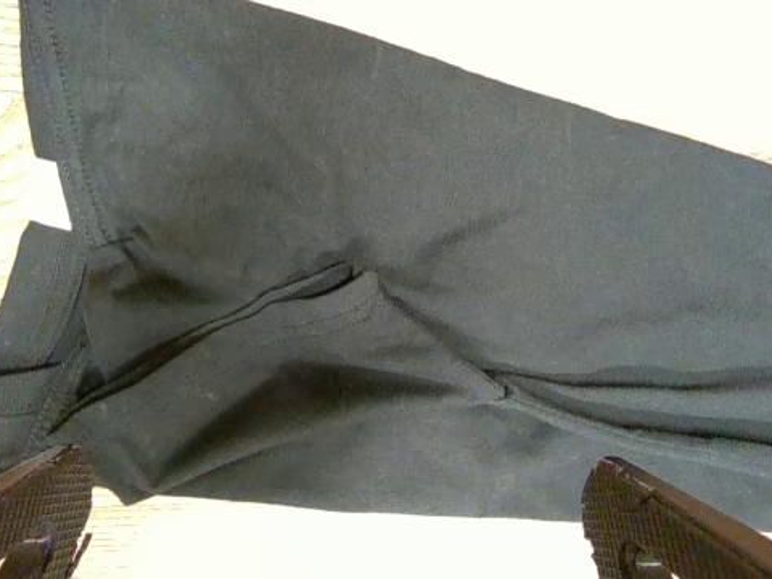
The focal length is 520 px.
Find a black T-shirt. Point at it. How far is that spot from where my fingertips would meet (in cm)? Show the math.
Where the fingertips would meet: at (336, 475), depth ≈ 9.5 cm
Black T-shirt: at (412, 287), depth ≈ 24.6 cm
Forward = object depth - fingertip depth = 24.6 - 9.5 = 15.1 cm
Right of the fingertips ≈ 3.4 cm
Down from the fingertips ≈ -3.5 cm
Total distance = √(forward² + right² + down²) = √(15.1² + 3.4² + (-3.5)²) = 15.9 cm
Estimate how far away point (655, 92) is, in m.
0.238
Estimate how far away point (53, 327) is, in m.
0.242
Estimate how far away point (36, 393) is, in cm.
24.7
